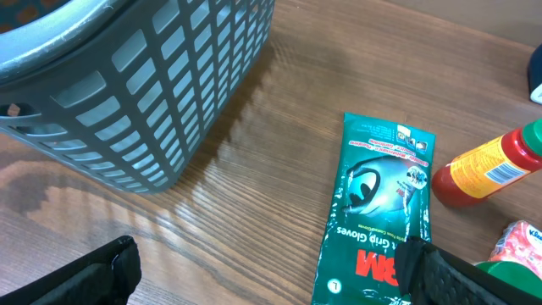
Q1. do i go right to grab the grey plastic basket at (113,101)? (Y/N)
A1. N

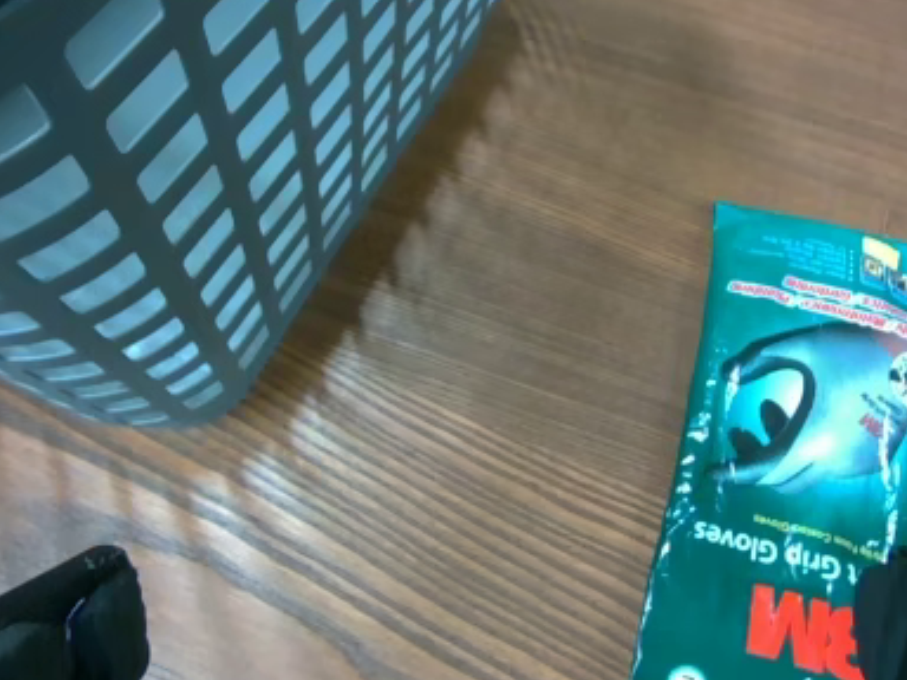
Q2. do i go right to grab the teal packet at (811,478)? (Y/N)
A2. Y

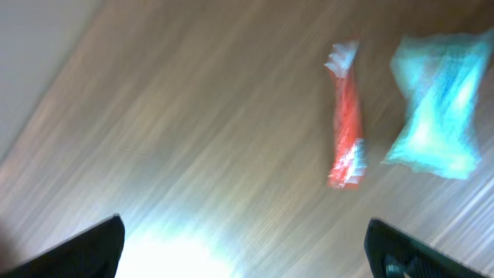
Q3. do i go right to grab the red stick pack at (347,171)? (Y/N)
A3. Y

